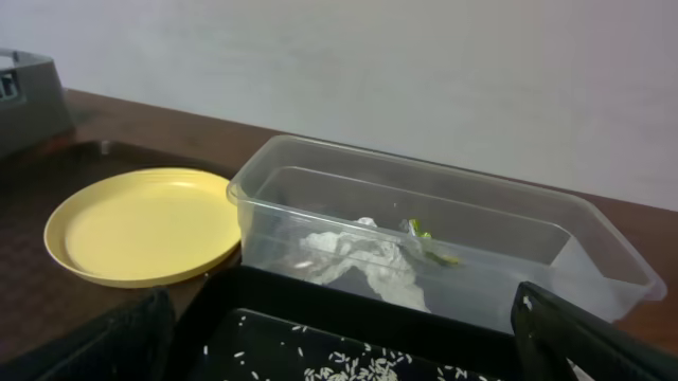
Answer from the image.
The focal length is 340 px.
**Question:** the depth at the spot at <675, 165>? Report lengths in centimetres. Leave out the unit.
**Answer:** 52.9

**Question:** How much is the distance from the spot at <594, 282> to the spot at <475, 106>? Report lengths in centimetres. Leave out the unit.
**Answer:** 37.3

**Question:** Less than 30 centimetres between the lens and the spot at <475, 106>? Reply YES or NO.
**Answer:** NO

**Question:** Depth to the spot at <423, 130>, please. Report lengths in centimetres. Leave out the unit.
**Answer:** 58.0

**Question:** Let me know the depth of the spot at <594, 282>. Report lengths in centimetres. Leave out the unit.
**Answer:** 23.0

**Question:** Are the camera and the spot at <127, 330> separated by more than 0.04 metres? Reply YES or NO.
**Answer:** YES

